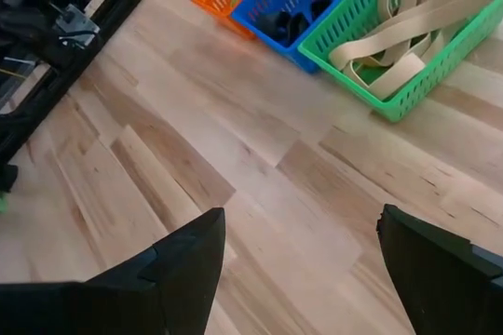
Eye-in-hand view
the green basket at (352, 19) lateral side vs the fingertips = Right
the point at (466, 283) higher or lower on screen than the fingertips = Lower
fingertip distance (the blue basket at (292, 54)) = 8.6 inches
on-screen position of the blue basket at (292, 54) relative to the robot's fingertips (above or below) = Above
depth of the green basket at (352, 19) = 11.3 inches
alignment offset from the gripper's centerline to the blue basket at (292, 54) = Right 0.2 inches, up 2.2 inches
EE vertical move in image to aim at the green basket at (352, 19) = Up
